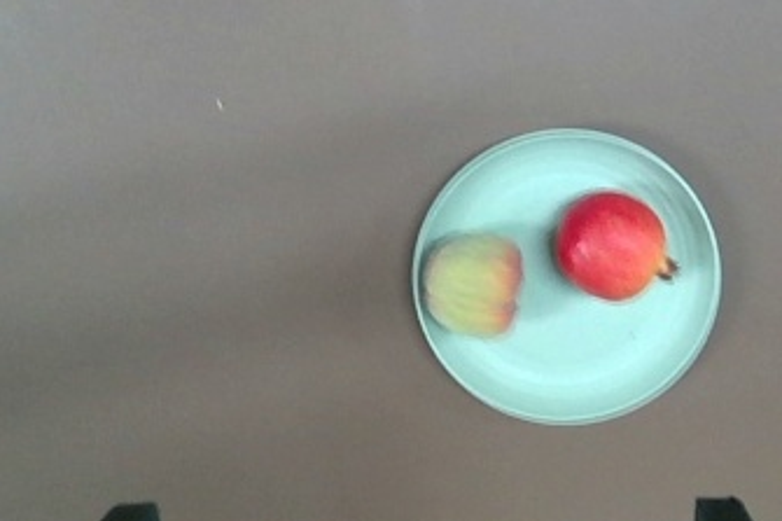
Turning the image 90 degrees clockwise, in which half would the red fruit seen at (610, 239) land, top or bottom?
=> Bottom
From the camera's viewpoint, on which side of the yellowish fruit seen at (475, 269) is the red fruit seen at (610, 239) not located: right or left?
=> Left
